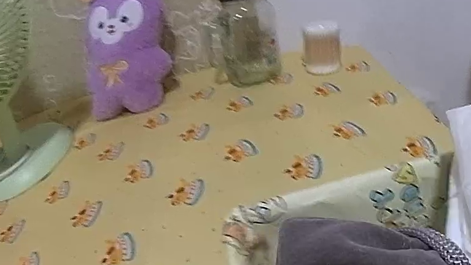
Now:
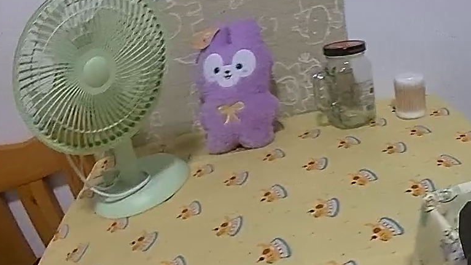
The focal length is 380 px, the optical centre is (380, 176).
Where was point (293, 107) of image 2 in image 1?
[193, 62]
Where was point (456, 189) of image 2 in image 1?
[283, 204]
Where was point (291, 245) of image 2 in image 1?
[137, 243]
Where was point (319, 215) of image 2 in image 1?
[176, 202]
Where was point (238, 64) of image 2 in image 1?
[123, 17]
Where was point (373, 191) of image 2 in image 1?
[246, 170]
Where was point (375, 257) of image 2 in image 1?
out of view
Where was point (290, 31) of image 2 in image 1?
out of view
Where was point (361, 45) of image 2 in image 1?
out of view
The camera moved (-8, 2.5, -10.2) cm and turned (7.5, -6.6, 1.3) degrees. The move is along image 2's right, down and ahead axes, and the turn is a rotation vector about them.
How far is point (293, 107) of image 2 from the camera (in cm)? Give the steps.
Match in image 1: (193, 62)
Lens distortion: too large to triangulate
Depth ≈ 72.3 cm
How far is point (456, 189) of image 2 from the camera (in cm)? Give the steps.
Match in image 1: (283, 204)
Lens distortion: small
Corrected for the turn = (283, 204) rotated by (-7.5, 6.6, -1.3) degrees = (328, 255)
Shift in x = 328 − 456 = -128 px
Pixels from centre = 328 − 380 = -52 px
Depth = (focal length × move right − pixels from centre × move ahead) / shift = (380 × (-8) − (-52) × (-10.2)) / (-128) = (-3040 − 530.4) / (-128) = -3570.4 / (-128) = 27.9 cm
